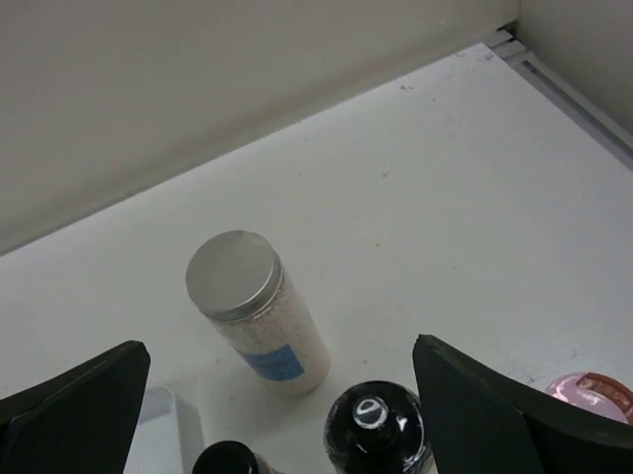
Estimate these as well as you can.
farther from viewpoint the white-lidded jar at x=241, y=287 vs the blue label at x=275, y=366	The blue label.
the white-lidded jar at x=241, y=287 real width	5.4 centimetres.
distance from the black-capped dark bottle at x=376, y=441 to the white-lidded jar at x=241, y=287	11.1 centimetres.
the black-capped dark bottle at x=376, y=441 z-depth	22.9 centimetres.
